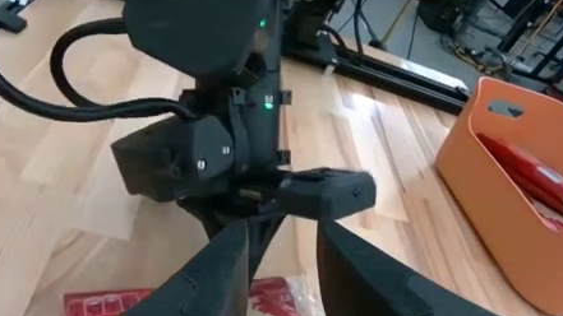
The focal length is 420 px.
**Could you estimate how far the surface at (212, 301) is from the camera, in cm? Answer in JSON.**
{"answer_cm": 6.3}

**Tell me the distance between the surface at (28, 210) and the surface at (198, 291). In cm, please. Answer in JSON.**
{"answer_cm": 27.2}

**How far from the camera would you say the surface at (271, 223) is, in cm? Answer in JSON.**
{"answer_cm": 24.4}

